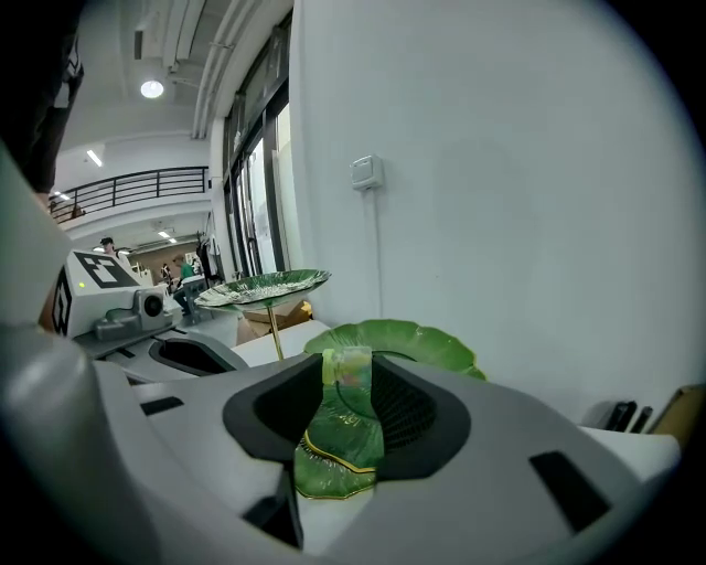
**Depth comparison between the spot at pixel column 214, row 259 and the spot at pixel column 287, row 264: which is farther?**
the spot at pixel column 214, row 259

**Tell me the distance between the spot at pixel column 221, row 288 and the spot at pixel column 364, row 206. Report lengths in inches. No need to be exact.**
17 in

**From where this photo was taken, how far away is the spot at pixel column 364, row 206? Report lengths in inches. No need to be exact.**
19 in

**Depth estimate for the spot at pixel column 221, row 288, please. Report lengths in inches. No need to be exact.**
8 in

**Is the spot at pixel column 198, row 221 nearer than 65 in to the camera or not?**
no

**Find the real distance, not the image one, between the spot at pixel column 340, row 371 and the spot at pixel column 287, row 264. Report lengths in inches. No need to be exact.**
66 in

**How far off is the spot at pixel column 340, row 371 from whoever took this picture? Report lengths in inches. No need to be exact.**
4 in

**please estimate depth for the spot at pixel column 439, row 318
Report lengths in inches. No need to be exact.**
16 in

